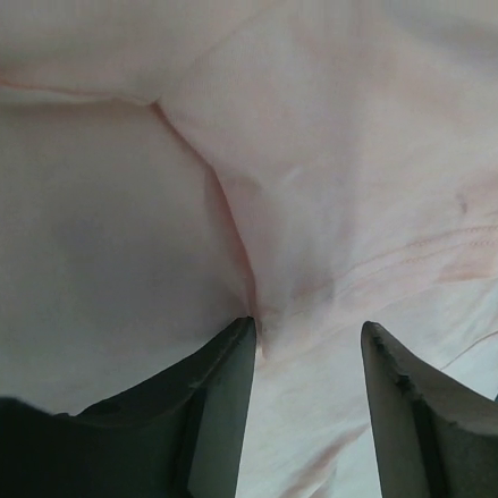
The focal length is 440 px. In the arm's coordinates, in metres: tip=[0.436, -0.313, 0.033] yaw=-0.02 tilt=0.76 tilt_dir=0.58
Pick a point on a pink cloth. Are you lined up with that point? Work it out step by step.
Pink cloth: at (174, 167)
Where the gripper would land, going straight down: (293, 323)
Offset right in the picture ≈ -0.034 m
Offset up in the picture ≈ 0.057 m
Picture right, in the arm's axes = (cos(yaw), sin(yaw)) = (cos(-0.02), sin(-0.02)) = (1.000, -0.020)
Picture up, in the arm's axes = (-sin(yaw), cos(yaw)) = (0.020, 1.000)
Move = offset right × picture right + offset up × picture up = -0.034 × (1.000, -0.020) + 0.057 × (0.020, 1.000) = (-0.033, 0.058) m
New position = tip + move = (0.436, -0.313) + (-0.033, 0.058) = (0.403, -0.255) m
Distance to move = √((-0.033)² + 0.058²) = 0.067 m
Lined up (within 0.02 m)? 0.067 ≥ 0.02, so no
